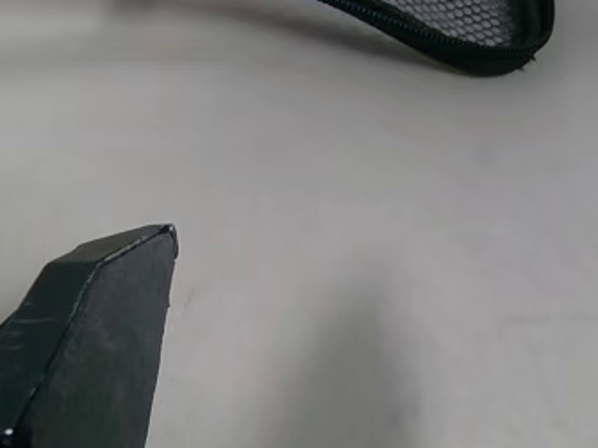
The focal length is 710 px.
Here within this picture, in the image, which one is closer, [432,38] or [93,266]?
[93,266]

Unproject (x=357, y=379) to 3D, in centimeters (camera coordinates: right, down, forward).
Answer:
(1.2, 3.0, 14.0)

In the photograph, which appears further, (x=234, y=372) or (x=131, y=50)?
(x=131, y=50)

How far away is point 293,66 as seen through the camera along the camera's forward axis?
0.619ft

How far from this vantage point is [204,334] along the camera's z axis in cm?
14.0

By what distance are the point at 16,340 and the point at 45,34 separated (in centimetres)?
12.9

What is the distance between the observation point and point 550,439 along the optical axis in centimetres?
13.8

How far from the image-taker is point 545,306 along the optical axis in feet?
0.511

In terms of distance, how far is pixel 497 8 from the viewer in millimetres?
224

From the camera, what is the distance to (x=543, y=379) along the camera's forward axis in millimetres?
145

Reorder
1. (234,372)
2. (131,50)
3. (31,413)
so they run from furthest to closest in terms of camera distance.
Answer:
(131,50), (234,372), (31,413)

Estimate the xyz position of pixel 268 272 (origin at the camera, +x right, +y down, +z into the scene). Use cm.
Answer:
(-0.6, 1.0, 15.1)

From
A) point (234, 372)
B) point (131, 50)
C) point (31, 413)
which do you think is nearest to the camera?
point (31, 413)

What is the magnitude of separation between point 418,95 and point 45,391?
146 mm

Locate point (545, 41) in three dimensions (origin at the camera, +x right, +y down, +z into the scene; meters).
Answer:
(0.076, -0.056, 0.209)

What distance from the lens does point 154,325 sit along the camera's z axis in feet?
0.317

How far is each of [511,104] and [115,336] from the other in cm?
14.6

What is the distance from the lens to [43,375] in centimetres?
6.6

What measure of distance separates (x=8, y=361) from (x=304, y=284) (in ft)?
0.288

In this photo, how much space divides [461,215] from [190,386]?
0.075 metres

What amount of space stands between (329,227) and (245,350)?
3.6 cm

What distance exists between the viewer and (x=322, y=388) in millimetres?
138

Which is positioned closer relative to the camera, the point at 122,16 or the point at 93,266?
the point at 93,266
